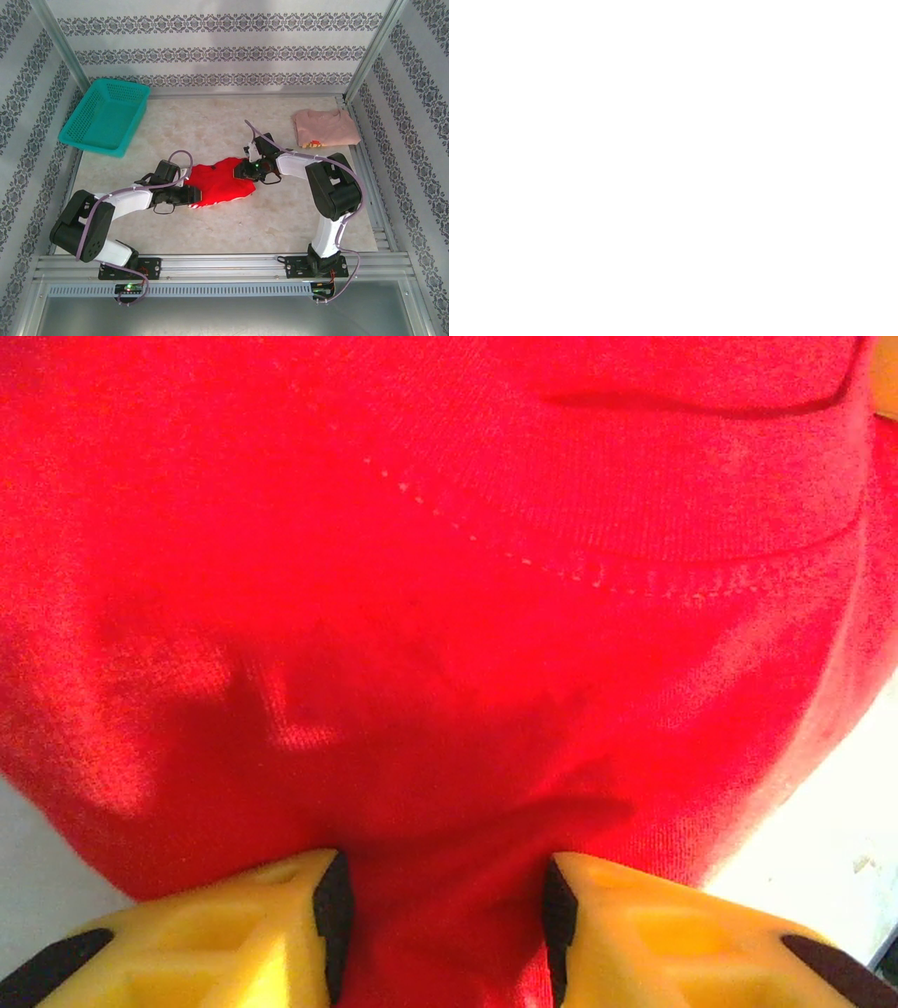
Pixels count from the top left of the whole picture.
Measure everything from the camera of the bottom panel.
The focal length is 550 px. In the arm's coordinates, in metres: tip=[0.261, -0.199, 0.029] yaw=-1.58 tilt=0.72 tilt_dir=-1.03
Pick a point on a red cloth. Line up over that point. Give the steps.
Red cloth: at (449, 589)
Where the gripper would land: (444, 878)
Error right in the image ≈ 0.002 m
Error up in the image ≈ 0.048 m
Image right, in the arm's axes = (cos(yaw), sin(yaw)) = (cos(-1.58), sin(-1.58)) = (-0.009, -1.000)
Image up, in the arm's axes = (-sin(yaw), cos(yaw)) = (1.000, -0.009)
Move = error right · image right + error up · image up = 0.002 · (-0.009, -1.000) + 0.048 · (1.000, -0.009) = (0.048, -0.002) m
Target = tip + move = (0.261, -0.199) + (0.048, -0.002) = (0.309, -0.201) m
Length of the move = √(0.048² + (-0.002)²) = 0.048 m
Lined up before moving (within 0.02 m)? 0.048 ≥ 0.02, so no
